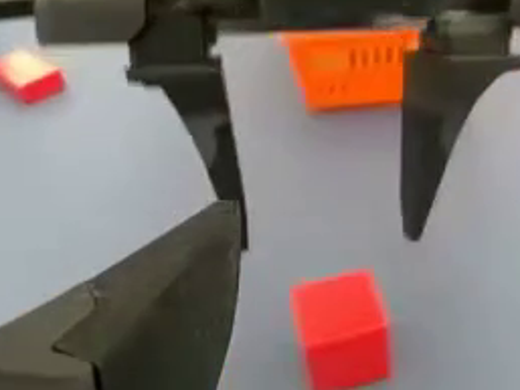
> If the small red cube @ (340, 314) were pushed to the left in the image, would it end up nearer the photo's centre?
yes
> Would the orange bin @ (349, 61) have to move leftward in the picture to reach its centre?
yes
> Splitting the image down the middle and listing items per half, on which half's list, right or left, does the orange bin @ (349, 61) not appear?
left
